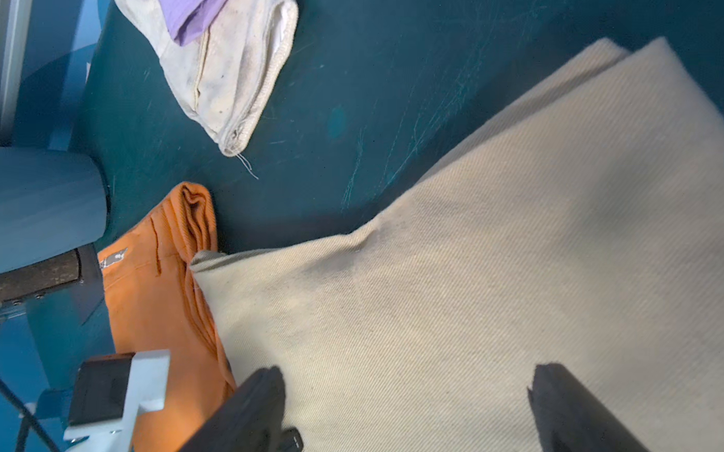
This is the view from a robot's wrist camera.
Prompt: Estimate how far from the lens point x=129, y=295 is. I need it in centimetres.
Response: about 40.0 cm

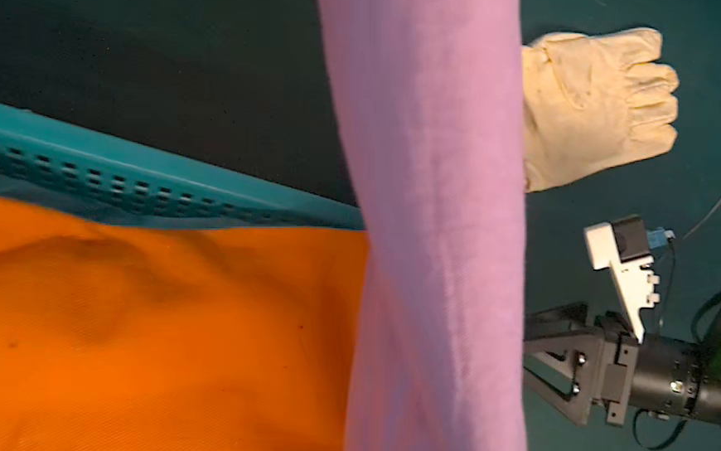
Prompt: Estimate how far from the lens point x=584, y=14 is. I need it in centimetres.
Response: about 53.9 cm

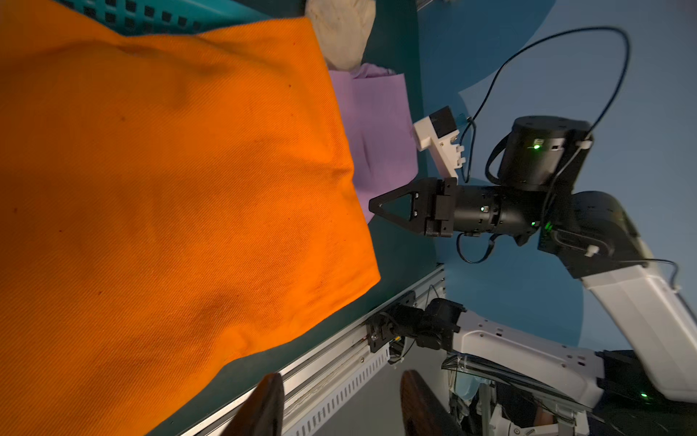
Prompt: Estimate how far from the lens point x=178, y=418 is. I need it in centimetres.
Response: about 25.9 cm

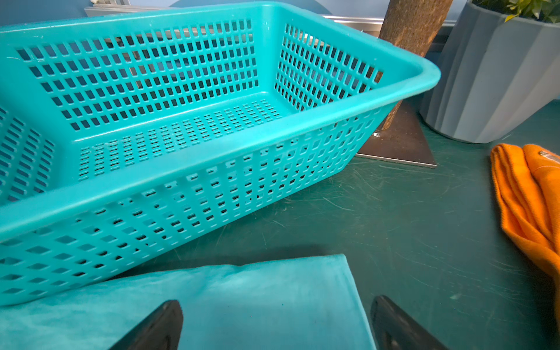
Prompt: Estimate how far from the lens point x=477, y=72 is. I need it in centimetres.
Response: about 21.2 cm

